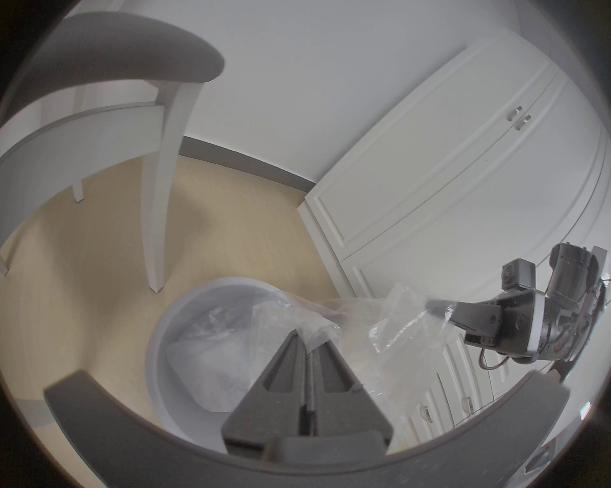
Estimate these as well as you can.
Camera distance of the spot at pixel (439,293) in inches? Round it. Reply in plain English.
It's 18 inches away.
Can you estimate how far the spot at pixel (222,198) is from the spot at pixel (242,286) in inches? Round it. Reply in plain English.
That's roughly 20 inches.
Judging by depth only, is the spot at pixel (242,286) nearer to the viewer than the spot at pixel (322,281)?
Yes.
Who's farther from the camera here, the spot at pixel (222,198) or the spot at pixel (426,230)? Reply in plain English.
The spot at pixel (222,198) is more distant.
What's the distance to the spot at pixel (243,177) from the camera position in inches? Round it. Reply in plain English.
It's 30 inches away.
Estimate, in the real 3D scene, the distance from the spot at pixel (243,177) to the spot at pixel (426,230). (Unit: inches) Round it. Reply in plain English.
About 33 inches, straight-line.
